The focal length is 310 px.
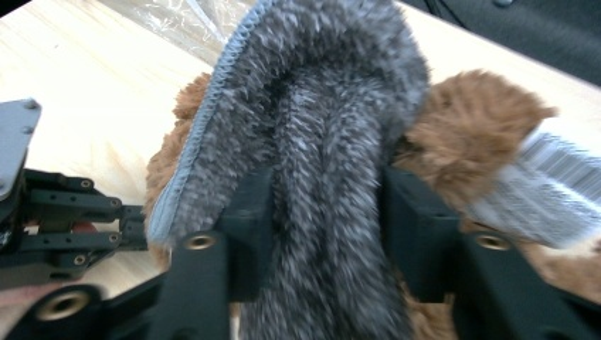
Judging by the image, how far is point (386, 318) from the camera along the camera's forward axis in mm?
83

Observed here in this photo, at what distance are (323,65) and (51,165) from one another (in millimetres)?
283

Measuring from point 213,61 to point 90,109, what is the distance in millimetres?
130

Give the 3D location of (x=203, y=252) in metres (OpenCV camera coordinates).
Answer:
(-0.020, 0.017, 0.064)

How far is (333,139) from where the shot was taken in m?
0.098

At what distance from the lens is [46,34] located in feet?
1.130

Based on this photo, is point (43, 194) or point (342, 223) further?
point (43, 194)

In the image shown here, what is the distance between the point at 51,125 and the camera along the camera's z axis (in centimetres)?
29.0

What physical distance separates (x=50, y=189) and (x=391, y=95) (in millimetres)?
204

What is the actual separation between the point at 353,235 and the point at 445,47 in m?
0.336

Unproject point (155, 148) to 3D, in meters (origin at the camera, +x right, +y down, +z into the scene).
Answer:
(-0.132, -0.020, 0.280)

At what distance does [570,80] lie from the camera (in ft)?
1.067

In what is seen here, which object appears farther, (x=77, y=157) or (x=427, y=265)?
(x=77, y=157)

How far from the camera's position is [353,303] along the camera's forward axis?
0.277 ft

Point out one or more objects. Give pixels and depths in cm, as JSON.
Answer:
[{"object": "cloth", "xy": [312, 142], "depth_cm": 10.0}]

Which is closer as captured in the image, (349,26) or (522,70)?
(349,26)

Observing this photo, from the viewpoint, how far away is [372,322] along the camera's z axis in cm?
8.3

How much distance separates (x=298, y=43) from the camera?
0.323ft
